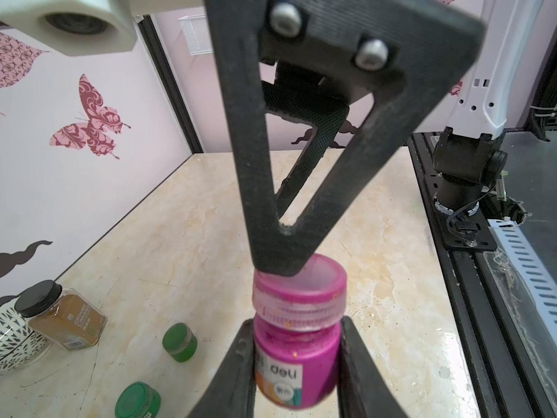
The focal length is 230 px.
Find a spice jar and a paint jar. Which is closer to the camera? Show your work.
Spice jar: pixel (61, 315), depth: about 30.9 cm
Paint jar: pixel (300, 303), depth: about 7.0 cm
Comparison: 7.0 < 30.9
Closer to the camera: paint jar
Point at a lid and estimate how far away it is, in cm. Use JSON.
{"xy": [40, 296], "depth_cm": 29.9}
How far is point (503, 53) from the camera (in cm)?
28.9
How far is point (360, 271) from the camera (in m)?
0.374
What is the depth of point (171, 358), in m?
0.318
